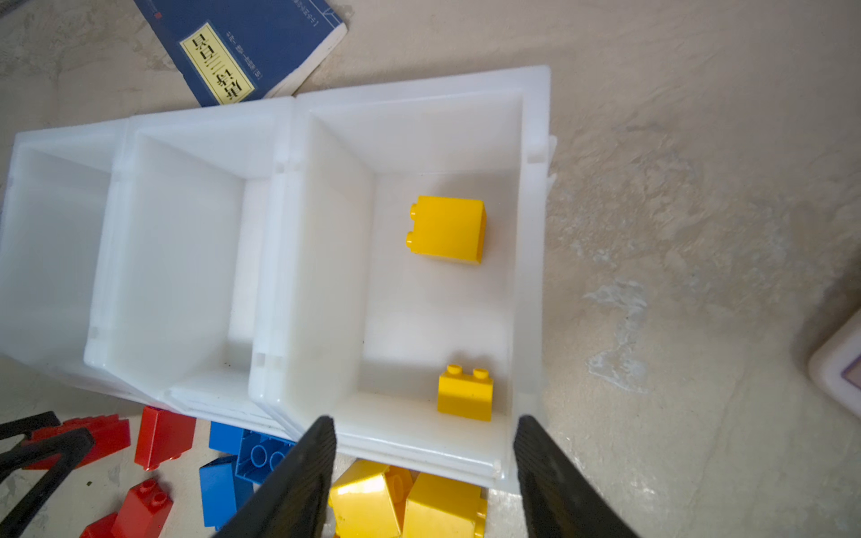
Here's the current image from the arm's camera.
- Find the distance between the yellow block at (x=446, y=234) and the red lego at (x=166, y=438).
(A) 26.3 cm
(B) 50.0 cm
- A
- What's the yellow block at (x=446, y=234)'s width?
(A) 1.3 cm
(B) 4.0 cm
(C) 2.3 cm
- B
